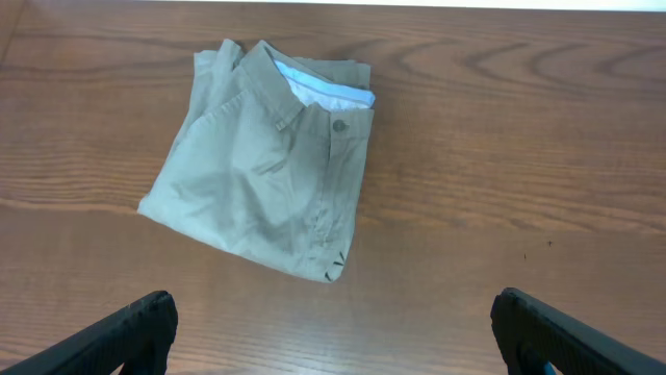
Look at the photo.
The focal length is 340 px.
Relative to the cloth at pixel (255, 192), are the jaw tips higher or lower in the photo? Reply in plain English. In the photo, the jaw tips appear lower than the cloth at pixel (255, 192).
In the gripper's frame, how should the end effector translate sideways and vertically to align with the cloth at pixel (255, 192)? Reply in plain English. The sideways and vertical offset from the gripper's axis to the cloth at pixel (255, 192) is 4.0in to the left and 4.9in down.
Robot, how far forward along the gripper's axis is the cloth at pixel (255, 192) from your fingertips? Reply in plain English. In the gripper's forward direction, the gap from the tips to the cloth at pixel (255, 192) measures 12.4in.
